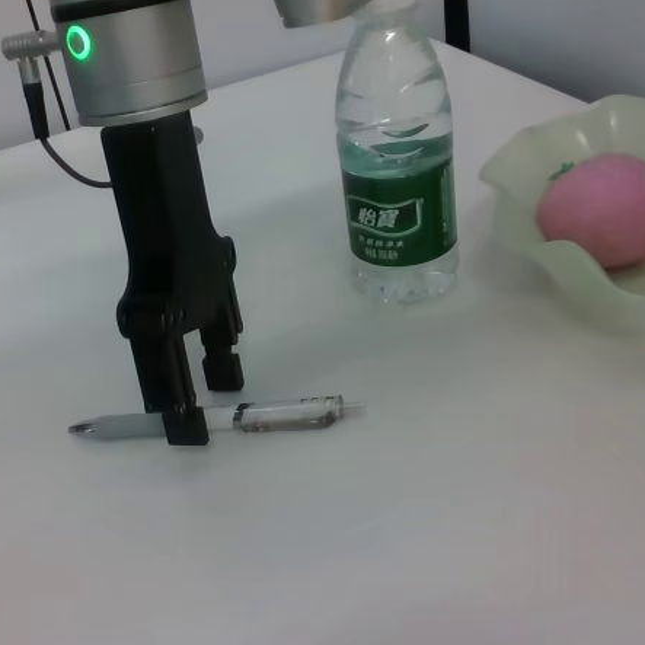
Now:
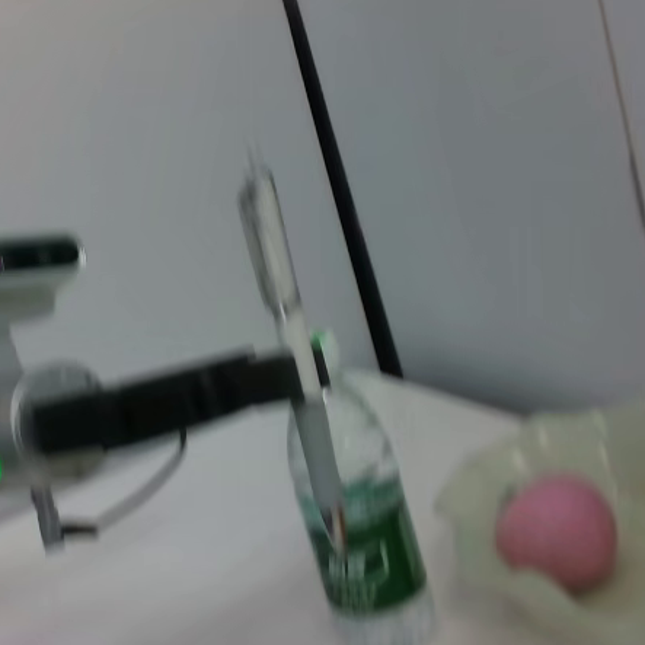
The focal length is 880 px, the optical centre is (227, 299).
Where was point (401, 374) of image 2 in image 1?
[467, 48]
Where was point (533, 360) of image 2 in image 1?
[622, 40]
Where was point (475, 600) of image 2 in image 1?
[499, 270]
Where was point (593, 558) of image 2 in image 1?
[635, 242]
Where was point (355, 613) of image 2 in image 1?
[377, 264]
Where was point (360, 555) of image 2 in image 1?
[393, 208]
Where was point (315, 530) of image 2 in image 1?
[350, 175]
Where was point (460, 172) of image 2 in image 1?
out of view
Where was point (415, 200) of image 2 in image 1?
out of view
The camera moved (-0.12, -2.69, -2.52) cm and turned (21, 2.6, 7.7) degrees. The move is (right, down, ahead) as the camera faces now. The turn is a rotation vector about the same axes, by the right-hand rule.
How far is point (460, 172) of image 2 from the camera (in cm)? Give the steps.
Match in image 1: out of view, so can't triangulate
Depth by eye ≈ 75.6 cm
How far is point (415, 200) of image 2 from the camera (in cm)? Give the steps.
Match in image 1: out of view, so can't triangulate
Depth by eye ≈ 84.0 cm
